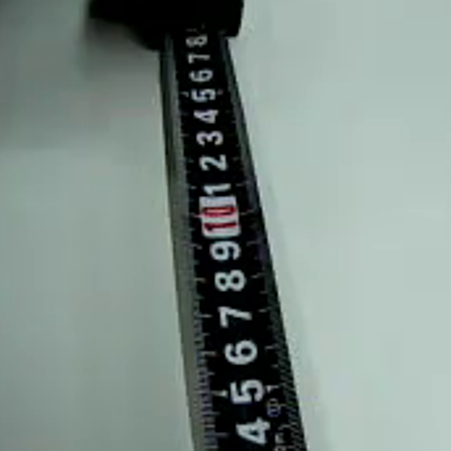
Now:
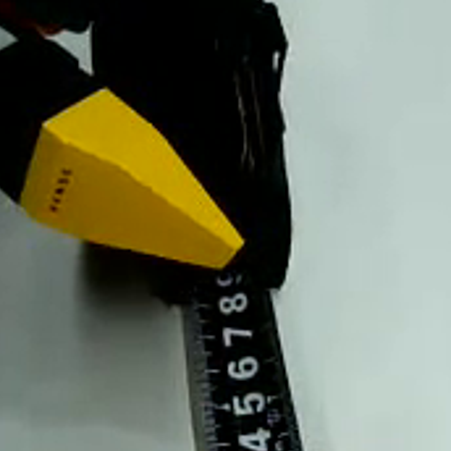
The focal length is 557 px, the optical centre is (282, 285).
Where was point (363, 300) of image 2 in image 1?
[305, 49]
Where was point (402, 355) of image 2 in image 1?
[335, 83]
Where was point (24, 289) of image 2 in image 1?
[37, 61]
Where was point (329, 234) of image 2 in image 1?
[281, 11]
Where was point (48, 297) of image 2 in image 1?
[56, 63]
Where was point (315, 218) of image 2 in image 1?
[271, 2]
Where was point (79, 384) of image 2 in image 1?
[79, 113]
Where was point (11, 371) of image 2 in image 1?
[23, 113]
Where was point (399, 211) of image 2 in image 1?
out of view
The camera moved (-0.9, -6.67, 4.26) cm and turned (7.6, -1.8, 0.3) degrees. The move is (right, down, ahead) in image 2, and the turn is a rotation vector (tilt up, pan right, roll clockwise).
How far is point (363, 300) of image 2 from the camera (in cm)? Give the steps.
Same point in image 1: (305, 49)
Lens distortion: too large to triangulate
Depth ~ 16.4 cm
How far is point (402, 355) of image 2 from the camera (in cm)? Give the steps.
Same point in image 1: (335, 83)
Lens distortion: too large to triangulate
Depth ~ 15.4 cm
